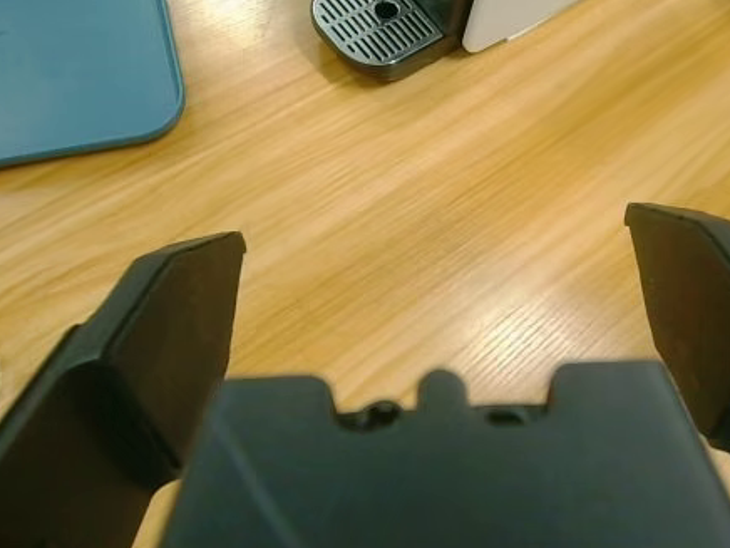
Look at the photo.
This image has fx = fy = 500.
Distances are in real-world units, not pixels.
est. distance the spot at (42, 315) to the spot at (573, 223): 0.342 m
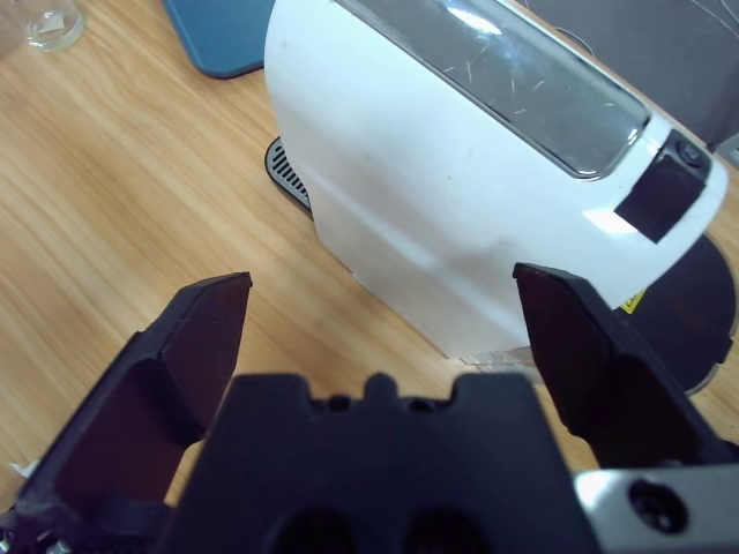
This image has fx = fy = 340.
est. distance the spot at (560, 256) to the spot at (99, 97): 0.468 m
